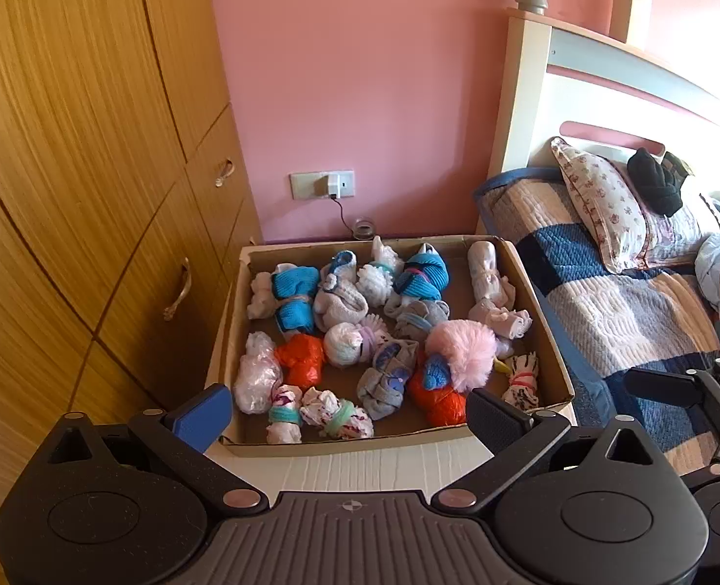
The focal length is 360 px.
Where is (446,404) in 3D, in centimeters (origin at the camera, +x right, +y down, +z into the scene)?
(7.4, 9.5, 29.7)

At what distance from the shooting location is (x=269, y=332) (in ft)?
1.253

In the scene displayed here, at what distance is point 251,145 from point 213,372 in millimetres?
671

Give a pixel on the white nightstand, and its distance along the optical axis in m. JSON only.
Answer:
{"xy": [353, 469], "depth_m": 0.295}

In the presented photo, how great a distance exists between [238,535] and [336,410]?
0.855 feet

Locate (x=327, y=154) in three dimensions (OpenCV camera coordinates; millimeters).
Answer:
(-81, -352, 885)

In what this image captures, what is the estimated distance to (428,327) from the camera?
0.336m

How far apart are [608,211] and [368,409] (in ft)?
2.267

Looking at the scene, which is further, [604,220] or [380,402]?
[604,220]

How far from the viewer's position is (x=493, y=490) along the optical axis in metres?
0.059

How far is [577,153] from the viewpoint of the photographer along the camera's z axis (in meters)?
0.752

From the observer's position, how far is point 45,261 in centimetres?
22.5

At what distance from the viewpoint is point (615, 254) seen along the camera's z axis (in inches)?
24.58

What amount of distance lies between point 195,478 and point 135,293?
1.288 ft

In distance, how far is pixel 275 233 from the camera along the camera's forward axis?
106.3cm

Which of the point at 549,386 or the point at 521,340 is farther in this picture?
the point at 521,340

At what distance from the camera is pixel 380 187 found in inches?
38.26

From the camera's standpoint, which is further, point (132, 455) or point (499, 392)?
point (499, 392)
